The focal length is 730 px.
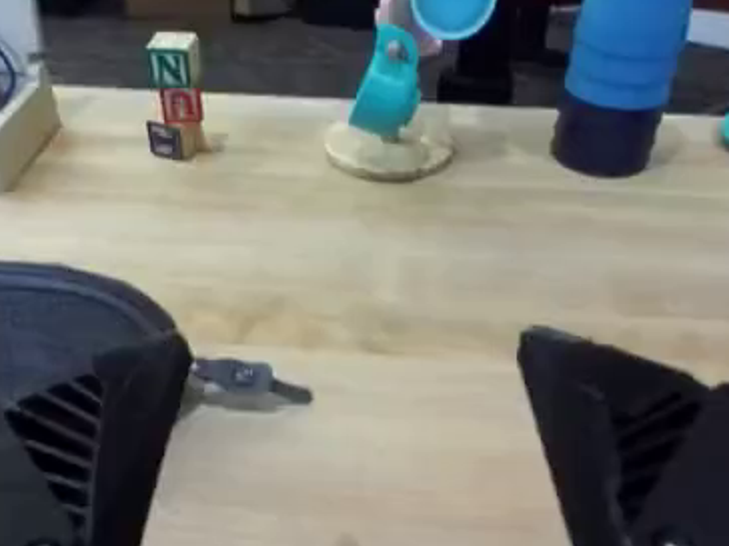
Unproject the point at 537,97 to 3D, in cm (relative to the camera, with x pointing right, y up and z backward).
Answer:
(55.1, 56.2, -236.6)

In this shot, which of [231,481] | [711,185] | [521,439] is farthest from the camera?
[711,185]

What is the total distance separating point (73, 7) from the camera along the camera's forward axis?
3098 mm

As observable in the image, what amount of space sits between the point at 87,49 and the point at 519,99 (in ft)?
5.451

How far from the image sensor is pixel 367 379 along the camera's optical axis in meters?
0.388

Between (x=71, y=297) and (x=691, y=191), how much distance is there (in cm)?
44.1

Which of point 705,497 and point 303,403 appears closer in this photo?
point 705,497

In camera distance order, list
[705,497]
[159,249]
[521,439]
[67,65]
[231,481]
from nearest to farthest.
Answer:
[705,497] → [231,481] → [521,439] → [159,249] → [67,65]

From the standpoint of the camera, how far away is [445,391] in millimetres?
382

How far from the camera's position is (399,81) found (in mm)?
490

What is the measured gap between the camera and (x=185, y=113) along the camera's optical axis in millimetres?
538

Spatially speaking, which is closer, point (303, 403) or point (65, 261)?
point (303, 403)

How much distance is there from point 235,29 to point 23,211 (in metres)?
2.832

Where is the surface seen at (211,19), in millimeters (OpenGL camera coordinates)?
(-655, 1086, -3142)

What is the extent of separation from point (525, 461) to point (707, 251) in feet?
0.746

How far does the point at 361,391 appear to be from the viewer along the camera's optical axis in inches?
14.99

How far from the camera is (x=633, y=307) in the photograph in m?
0.440

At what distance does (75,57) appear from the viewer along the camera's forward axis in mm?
2772

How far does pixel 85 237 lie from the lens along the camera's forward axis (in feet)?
1.576

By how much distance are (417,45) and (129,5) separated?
115.80 inches

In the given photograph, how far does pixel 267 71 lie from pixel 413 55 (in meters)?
2.431

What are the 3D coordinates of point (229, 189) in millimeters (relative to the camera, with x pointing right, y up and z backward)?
(-98, 61, -531)

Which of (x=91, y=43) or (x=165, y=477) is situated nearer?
(x=165, y=477)
